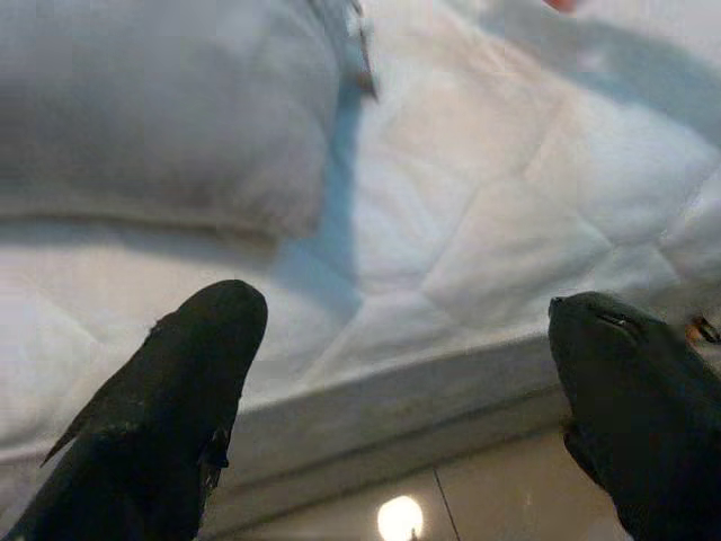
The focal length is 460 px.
**Question:** how far between the point at column 257, row 112 and the point at column 639, row 349
(Unit: centimeters) Reply in plain English.
**Answer:** My estimate is 21.0 cm.

**Question:** quick q: the point at column 257, row 112 farther from cam than the point at column 560, row 72?
**Answer:** No.

**Question:** What is the distance between the point at column 425, row 90 and the point at column 560, row 72, measured point to point in centimeters? Reply in plain English.
**Answer:** roughly 10.6 cm

